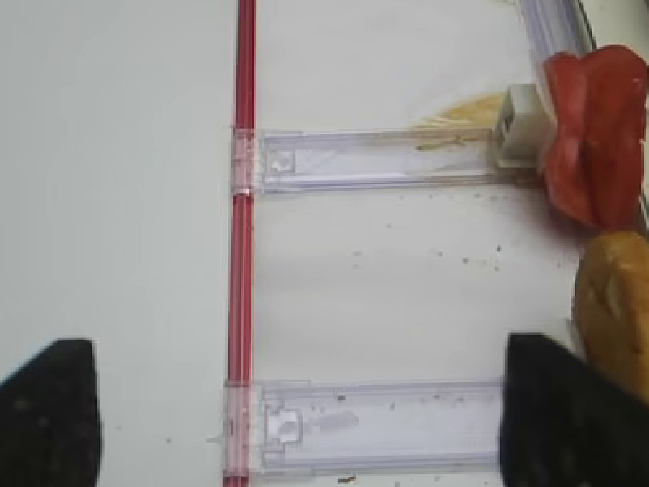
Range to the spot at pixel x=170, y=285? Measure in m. Depth: 0.373 meters.
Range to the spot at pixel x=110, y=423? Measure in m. Depth: 0.340 meters.
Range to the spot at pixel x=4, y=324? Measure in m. Depth: 0.364 meters.
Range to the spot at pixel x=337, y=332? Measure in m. Depth: 0.360 meters.
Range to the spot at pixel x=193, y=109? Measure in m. Depth: 0.428 meters.
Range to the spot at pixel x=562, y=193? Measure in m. Depth: 0.361 meters.
